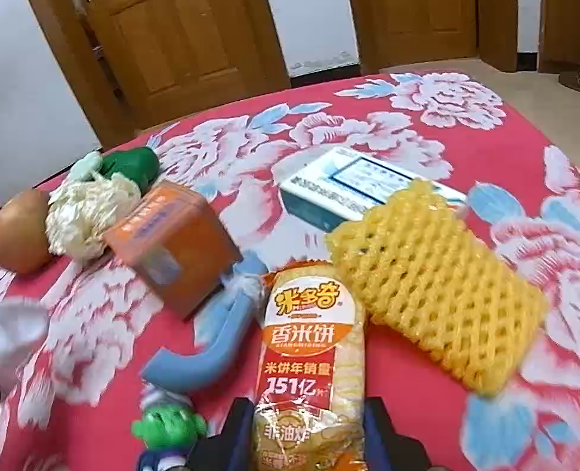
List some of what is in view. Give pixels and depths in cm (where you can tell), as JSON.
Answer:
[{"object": "rice cracker packet", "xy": [311, 378], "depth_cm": 10.6}, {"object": "yellow foam fruit net", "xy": [436, 289]}]

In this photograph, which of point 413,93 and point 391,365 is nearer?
point 391,365

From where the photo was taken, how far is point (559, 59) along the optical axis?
166.3cm

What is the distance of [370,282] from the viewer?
123 millimetres

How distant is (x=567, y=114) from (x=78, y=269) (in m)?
1.934

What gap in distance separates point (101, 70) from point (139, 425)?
80.10 inches

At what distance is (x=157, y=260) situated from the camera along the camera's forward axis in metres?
0.148

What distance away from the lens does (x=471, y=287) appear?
4.74 inches

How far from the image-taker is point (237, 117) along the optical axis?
1.132 ft

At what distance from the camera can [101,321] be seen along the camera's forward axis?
0.617ft

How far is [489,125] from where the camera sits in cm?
25.1

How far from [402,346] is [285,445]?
65 mm

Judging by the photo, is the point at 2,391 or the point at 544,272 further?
the point at 544,272

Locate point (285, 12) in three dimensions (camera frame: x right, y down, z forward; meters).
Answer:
(-0.032, -1.044, 1.465)

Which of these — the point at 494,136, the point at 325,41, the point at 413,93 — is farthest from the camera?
the point at 325,41

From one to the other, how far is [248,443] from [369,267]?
7.0 cm

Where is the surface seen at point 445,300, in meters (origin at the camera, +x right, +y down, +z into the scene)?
(0.055, 0.021, 0.120)

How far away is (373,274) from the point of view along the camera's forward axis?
12.4 cm
